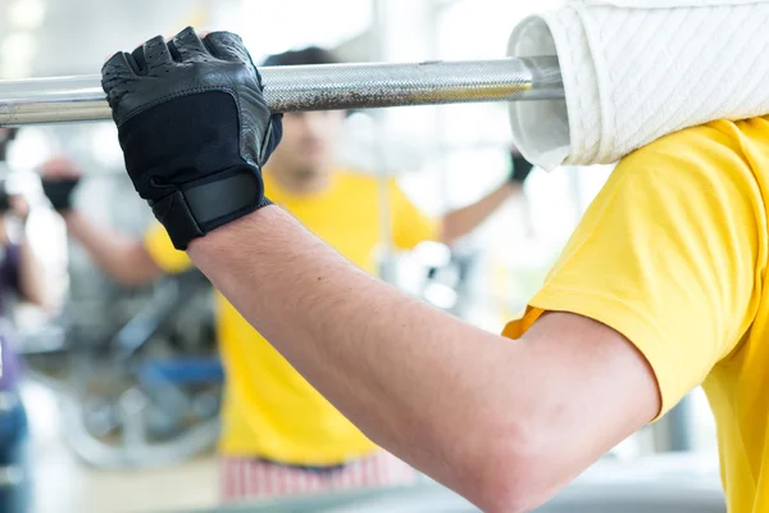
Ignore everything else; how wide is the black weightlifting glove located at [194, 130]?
12.8 cm
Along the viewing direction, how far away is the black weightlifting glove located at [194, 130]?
110.6 cm
